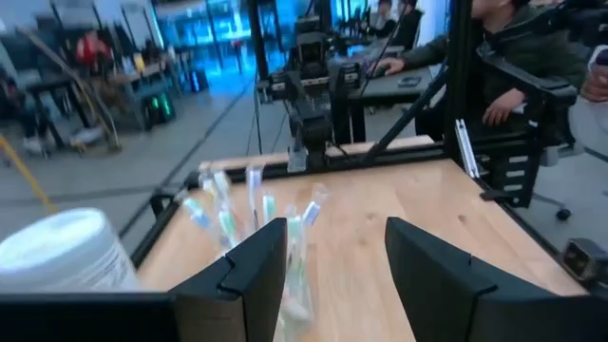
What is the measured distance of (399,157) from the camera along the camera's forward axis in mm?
835

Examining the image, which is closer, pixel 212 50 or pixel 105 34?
pixel 105 34

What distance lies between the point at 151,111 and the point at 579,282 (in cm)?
511.3

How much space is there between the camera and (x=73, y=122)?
426.5 cm

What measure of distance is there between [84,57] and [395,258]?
5.179m

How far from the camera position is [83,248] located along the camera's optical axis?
1.047ft

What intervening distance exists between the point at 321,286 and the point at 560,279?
1.142ft

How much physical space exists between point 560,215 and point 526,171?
4.202 ft

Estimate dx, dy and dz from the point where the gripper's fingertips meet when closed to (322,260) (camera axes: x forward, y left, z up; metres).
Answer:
(0.436, -0.018, -0.135)

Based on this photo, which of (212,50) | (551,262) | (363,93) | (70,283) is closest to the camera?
(70,283)

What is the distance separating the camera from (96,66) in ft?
13.478

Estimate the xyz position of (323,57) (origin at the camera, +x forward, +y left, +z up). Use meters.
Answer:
(0.589, -0.033, 0.223)

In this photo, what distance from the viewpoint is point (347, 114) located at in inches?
52.71

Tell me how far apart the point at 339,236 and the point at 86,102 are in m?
4.813

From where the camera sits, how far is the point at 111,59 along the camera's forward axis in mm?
4256

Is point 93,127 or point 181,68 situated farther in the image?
point 181,68

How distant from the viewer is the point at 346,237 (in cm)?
59.0

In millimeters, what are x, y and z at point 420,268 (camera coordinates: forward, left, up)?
(80, -30, -25)

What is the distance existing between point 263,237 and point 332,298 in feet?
1.384

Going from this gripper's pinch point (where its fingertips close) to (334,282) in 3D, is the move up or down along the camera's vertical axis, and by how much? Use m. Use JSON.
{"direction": "down", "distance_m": 0.157}

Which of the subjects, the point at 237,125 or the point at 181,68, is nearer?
the point at 237,125

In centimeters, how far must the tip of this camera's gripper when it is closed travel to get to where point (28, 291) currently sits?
34.9

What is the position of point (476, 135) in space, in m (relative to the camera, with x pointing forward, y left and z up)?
(0.869, -0.483, 0.110)

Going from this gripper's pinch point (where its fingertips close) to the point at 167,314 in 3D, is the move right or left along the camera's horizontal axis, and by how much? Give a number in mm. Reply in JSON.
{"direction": "left", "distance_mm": 26}

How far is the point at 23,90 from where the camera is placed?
11.972 ft

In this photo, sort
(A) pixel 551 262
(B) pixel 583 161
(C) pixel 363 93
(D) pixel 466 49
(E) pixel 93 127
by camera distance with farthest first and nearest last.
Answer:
(E) pixel 93 127 → (B) pixel 583 161 → (C) pixel 363 93 → (D) pixel 466 49 → (A) pixel 551 262

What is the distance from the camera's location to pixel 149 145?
391.5cm
